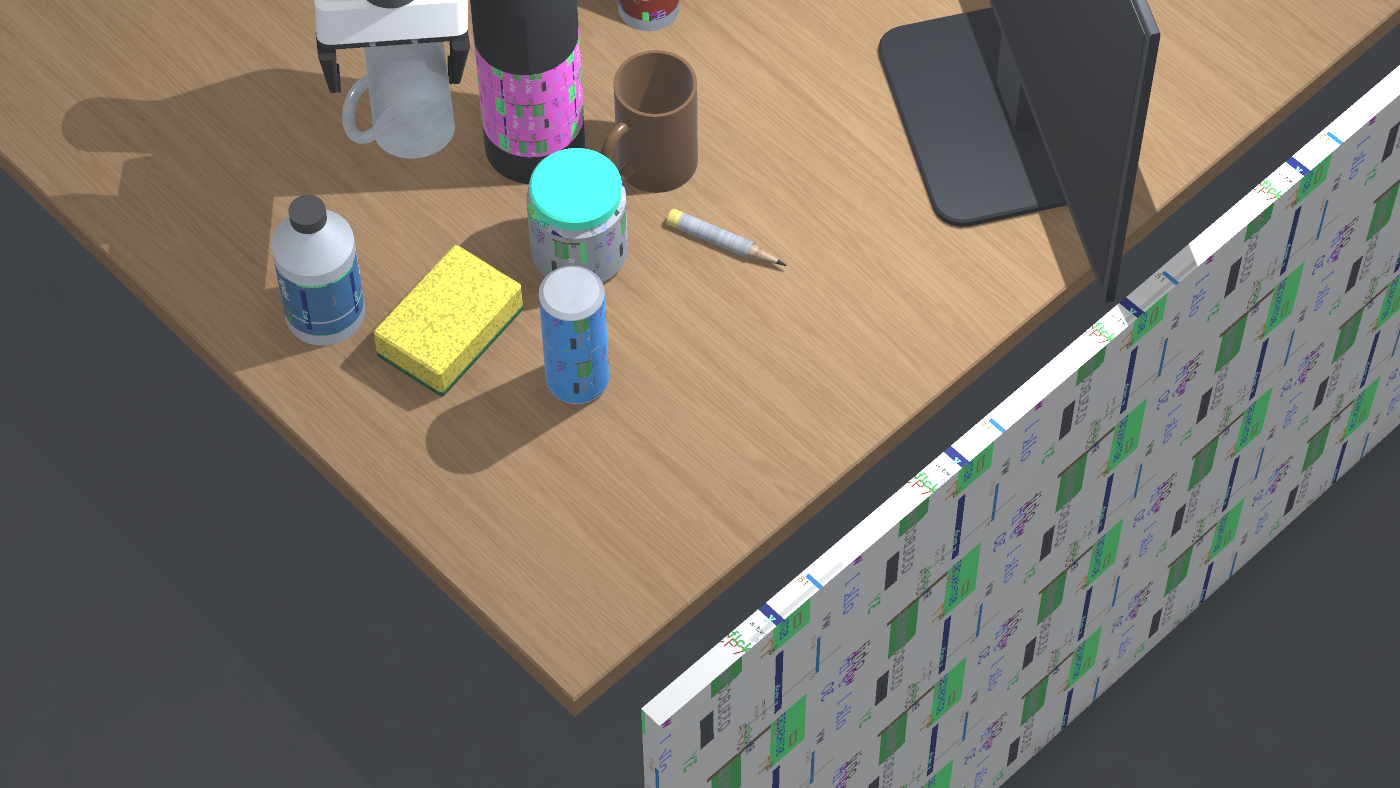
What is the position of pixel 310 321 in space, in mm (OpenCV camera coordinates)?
(-324, -60, 2846)

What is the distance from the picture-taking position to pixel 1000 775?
3294mm

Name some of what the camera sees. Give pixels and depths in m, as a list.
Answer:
- bottle (318, 273): 2.788 m
- mug (404, 100): 2.736 m

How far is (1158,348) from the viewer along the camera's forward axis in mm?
2813

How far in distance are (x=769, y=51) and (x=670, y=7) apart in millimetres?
96

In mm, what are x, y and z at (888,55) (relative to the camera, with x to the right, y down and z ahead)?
(167, -300, 3023)

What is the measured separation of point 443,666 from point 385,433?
609mm

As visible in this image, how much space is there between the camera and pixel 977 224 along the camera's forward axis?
2.938 m

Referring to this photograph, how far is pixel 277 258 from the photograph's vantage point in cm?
279.5

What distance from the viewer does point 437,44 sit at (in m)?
2.800

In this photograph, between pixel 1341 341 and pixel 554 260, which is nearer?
pixel 554 260

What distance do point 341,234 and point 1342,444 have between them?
1143 millimetres

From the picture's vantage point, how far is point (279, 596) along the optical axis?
343.4cm

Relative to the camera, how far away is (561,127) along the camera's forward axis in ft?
9.542

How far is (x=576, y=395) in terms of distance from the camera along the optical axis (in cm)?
282.8

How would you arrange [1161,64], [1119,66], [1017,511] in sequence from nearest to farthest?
[1119,66] → [1017,511] → [1161,64]

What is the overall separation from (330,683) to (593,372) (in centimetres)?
70.7

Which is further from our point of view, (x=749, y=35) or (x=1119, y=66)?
(x=749, y=35)
